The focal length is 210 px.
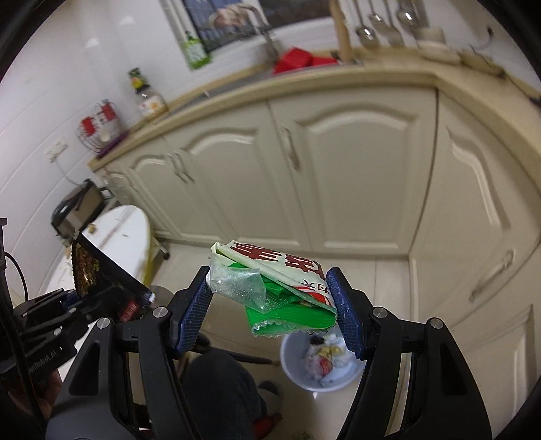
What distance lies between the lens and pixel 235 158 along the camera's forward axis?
62.4 centimetres

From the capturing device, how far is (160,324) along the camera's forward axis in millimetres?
60

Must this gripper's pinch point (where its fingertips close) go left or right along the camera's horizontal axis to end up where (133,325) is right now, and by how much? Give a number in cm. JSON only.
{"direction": "left", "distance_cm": 5.3}

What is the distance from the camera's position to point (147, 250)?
0.267m

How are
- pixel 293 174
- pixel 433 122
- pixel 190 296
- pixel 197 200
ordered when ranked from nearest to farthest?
pixel 190 296 < pixel 433 122 < pixel 293 174 < pixel 197 200

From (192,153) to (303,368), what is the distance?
32.84 inches

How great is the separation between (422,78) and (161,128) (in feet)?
2.444

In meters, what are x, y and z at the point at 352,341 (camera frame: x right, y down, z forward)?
(0.031, 0.045, 0.063)

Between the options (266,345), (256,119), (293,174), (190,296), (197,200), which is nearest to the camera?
(190,296)

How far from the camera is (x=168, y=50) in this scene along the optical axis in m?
0.808

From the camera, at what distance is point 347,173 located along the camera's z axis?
548 millimetres

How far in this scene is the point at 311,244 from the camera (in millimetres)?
860

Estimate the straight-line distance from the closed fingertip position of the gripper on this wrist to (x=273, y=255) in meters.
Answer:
0.031

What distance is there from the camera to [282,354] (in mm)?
477

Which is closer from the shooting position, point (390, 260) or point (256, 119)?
point (256, 119)

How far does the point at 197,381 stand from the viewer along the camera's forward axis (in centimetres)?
27.7

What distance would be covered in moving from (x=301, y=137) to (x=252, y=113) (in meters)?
0.140

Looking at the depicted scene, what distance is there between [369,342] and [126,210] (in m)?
0.498

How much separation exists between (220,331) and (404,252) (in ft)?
2.833

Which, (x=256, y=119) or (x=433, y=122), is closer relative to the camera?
(x=433, y=122)

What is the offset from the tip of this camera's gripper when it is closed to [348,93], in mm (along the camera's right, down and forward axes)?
(174, -311, 249)

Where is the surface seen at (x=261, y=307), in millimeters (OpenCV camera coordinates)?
(-3, 39, 86)

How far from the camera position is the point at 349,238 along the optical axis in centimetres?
75.9

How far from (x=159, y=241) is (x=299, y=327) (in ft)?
4.862

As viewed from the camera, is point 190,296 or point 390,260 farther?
point 390,260

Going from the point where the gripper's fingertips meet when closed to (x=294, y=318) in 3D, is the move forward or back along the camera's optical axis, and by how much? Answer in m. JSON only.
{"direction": "back", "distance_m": 0.044}

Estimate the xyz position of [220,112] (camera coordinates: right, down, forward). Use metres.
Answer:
(-0.130, -0.288, 0.506)
